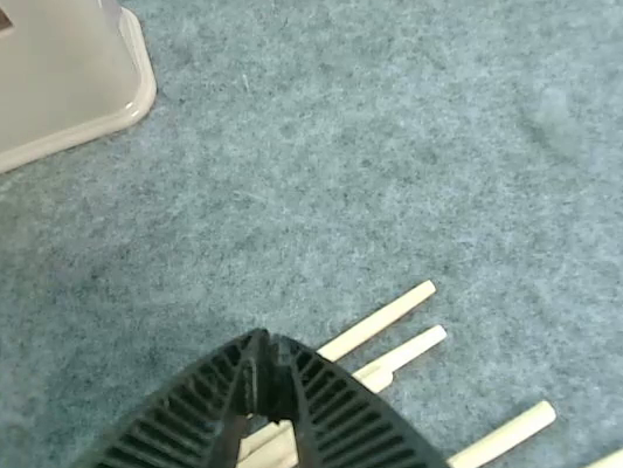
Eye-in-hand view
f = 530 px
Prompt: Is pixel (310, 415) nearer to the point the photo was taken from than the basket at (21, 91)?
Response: yes

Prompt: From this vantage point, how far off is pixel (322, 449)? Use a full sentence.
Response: Along the camera's viewing axis, pixel (322, 449) is 8.6 centimeters out.

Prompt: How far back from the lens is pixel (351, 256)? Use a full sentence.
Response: The distance from the camera to pixel (351, 256) is 18.0 centimeters.

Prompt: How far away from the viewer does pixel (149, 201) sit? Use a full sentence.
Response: Looking through the camera, pixel (149, 201) is about 19.9 centimeters away.

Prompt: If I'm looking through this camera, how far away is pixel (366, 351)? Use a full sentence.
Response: The image puts pixel (366, 351) at a depth of 16.6 centimeters.

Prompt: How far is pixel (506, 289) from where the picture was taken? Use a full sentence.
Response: Along the camera's viewing axis, pixel (506, 289) is 17.0 centimeters out.

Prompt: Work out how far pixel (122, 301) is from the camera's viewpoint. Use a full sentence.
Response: From the look of it, pixel (122, 301) is 18.2 centimeters from the camera.

